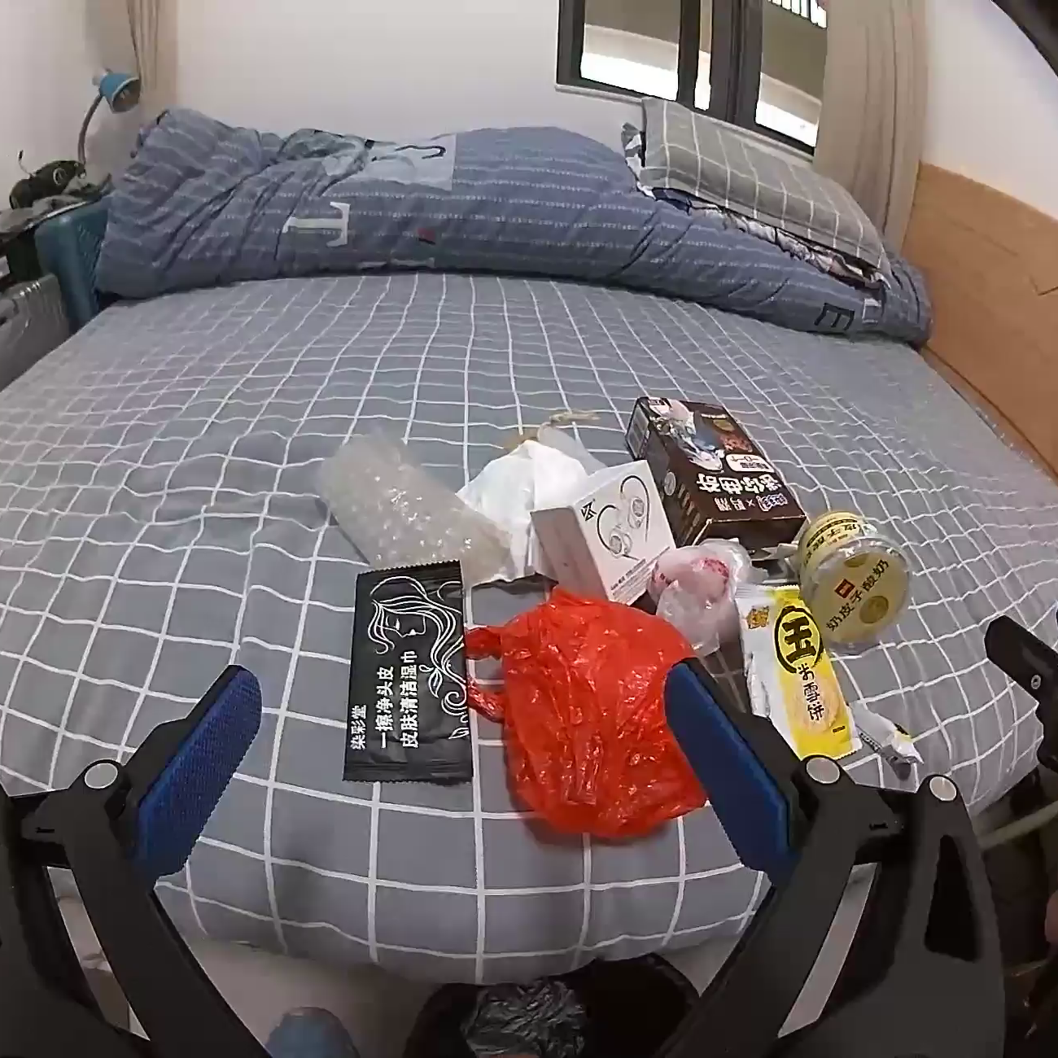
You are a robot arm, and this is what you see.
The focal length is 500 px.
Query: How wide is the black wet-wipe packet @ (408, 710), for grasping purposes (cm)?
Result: My estimate is 5.8 centimetres.
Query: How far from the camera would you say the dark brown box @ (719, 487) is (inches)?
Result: 12.5 inches, roughly.
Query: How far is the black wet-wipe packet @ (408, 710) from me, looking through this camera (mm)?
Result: Estimated at 229 millimetres.
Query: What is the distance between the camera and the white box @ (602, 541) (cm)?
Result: Looks like 26.8 centimetres.
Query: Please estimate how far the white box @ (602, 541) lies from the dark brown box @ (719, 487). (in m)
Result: My estimate is 0.121 metres.
